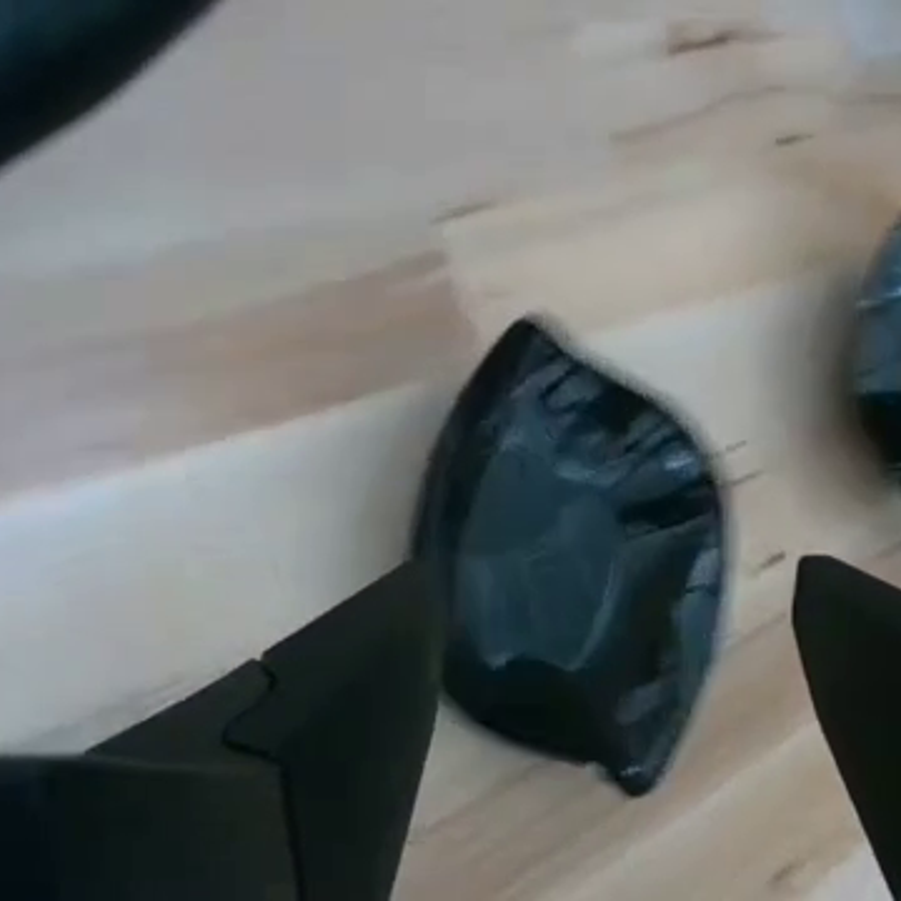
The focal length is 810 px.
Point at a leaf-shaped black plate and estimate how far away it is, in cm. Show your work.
Position in the image: (579, 564)
Edges: (495, 732), (648, 394)
Apparent span = sqrt((648 - 495)^2 + (732 - 394)^2) = 371 px
Actual span: about 8.6 cm
Depth = focal length * actual span / apparent span = 810 * 8.6 / 371 = 18.8 cm
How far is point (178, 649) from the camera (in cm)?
16.5
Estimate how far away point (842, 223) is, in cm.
28.4
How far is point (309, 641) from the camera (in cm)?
7.9
